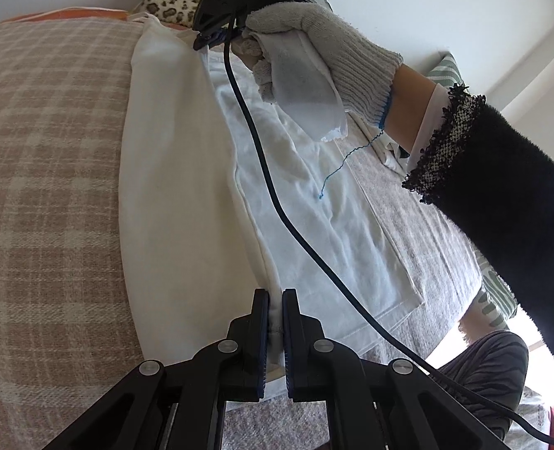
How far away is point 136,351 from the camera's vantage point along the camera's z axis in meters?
0.094

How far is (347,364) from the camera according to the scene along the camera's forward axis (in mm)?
66

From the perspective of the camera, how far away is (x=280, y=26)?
0.150 metres

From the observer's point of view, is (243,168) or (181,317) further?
(243,168)

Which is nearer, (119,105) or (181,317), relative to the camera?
(181,317)

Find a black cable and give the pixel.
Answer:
[277, 203]

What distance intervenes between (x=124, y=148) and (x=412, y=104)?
0.658 feet

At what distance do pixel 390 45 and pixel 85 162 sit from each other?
2.880ft

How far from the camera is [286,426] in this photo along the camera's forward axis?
0.359 ft

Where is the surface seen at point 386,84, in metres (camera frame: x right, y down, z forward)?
(0.076, -0.098, 0.146)

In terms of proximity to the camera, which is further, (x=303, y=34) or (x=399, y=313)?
(x=399, y=313)

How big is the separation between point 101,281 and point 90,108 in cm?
14.3

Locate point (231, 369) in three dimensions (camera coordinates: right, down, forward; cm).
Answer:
(-1.4, 4.4, 6.8)

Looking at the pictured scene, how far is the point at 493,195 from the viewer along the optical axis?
0.400 ft

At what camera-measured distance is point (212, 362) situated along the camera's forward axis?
0.218 ft

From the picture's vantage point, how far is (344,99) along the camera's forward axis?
0.163 meters

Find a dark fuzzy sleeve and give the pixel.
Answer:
[520,212]

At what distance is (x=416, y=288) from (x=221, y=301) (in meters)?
0.232

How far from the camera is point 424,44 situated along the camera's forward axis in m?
0.619
